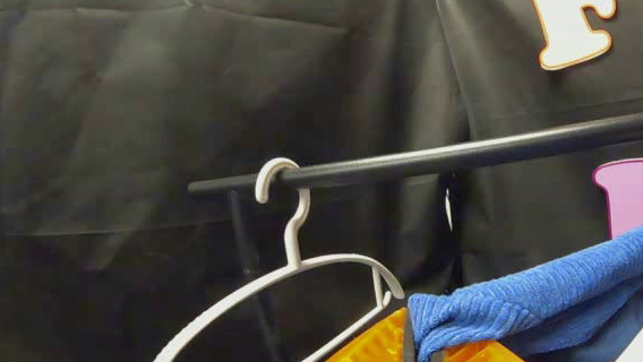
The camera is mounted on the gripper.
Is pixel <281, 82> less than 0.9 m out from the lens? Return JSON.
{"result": true}
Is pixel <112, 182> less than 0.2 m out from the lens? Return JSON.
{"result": false}
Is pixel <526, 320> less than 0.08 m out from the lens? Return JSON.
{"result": false}
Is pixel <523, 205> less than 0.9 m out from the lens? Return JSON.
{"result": true}
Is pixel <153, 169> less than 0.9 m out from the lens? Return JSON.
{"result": true}
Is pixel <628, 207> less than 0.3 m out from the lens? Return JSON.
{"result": false}
